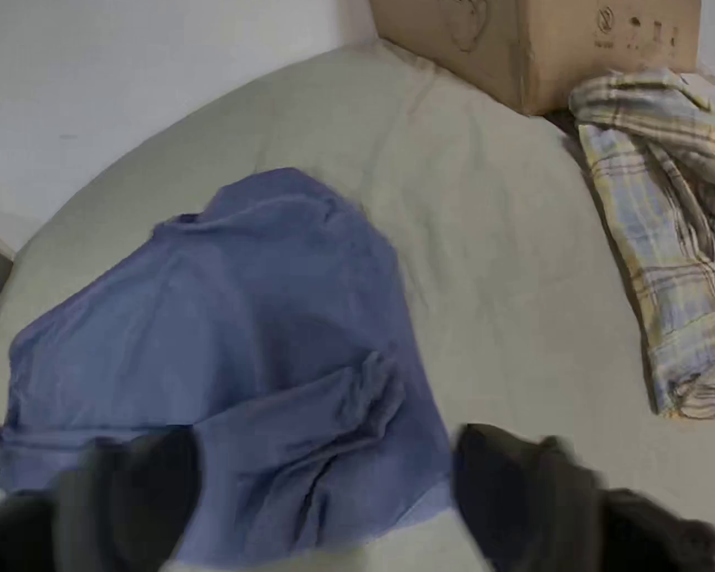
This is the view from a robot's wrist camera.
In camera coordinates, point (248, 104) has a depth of 57.2 centimetres.
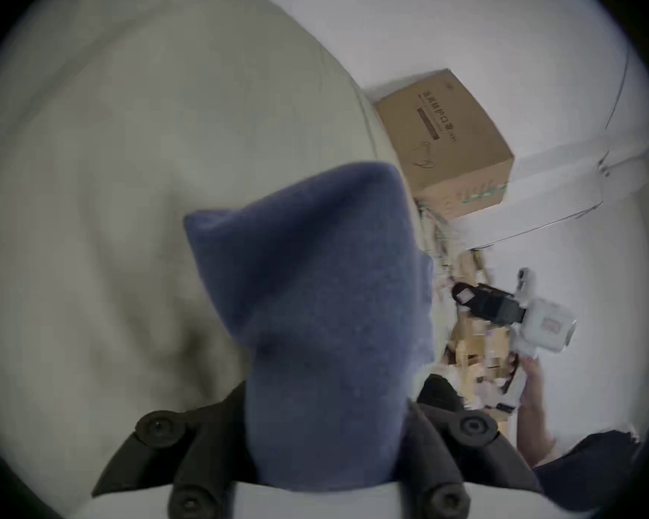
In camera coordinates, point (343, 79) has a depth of 55.2 centimetres.
